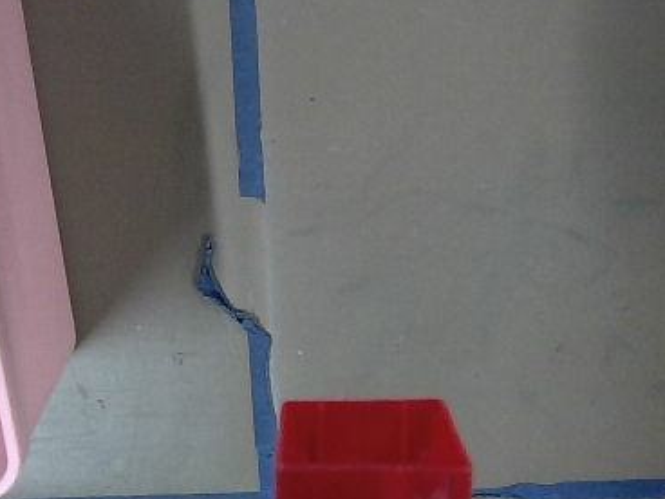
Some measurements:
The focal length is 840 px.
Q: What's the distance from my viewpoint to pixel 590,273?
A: 34.8 cm
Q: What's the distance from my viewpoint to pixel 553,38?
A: 32.8 cm
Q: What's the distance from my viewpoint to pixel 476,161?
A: 33.7 cm
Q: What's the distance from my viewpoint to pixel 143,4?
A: 32.0 cm
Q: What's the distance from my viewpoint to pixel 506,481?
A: 36.7 cm
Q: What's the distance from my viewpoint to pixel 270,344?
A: 35.0 cm
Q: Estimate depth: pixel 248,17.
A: 32.2 cm
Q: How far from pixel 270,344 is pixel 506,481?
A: 12.1 cm
